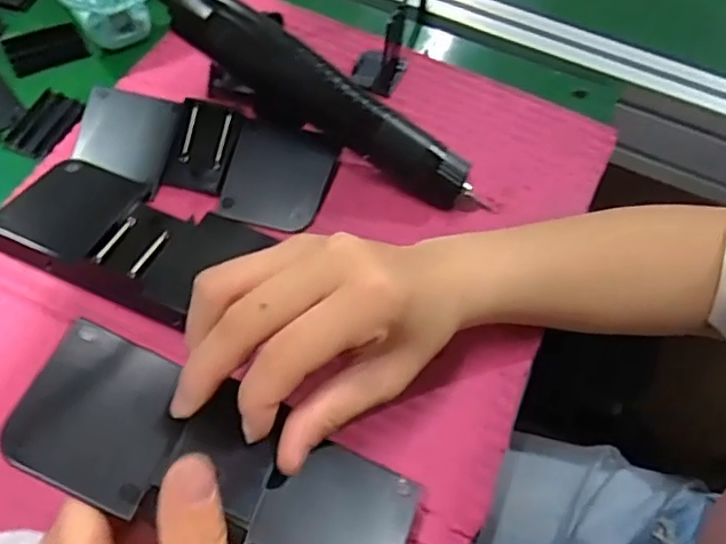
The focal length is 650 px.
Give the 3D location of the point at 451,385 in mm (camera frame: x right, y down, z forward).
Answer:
(46, 61, 354)

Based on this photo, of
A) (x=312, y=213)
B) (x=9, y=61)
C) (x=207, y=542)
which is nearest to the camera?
(x=207, y=542)

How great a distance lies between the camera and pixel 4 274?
359 mm

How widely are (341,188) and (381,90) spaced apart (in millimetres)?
92

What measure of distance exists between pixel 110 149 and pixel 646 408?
0.868 metres

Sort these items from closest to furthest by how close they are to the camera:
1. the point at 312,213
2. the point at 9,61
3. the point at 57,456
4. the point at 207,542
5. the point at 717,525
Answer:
the point at 207,542 < the point at 57,456 < the point at 717,525 < the point at 312,213 < the point at 9,61

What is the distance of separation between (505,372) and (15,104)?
0.367 meters

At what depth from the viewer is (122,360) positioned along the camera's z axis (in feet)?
0.895

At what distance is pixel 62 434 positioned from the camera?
0.797ft

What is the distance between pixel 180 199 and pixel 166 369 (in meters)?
0.154

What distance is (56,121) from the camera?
43.1 cm

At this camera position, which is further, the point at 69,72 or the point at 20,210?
the point at 69,72

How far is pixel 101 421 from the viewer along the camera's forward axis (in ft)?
0.830

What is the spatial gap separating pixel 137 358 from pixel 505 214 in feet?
0.816

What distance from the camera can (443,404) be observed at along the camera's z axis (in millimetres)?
349

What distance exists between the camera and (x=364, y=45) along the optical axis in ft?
1.605

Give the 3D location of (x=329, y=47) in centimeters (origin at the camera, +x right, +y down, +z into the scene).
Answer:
(-2.6, -16.5, 48.3)

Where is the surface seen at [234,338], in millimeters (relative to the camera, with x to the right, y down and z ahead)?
(-49, 25, 245)

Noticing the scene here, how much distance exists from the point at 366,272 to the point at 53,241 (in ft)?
0.669

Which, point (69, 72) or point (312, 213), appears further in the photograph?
point (69, 72)

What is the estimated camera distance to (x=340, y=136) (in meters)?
0.399

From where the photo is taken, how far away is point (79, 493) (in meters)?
0.228

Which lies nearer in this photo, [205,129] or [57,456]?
[57,456]
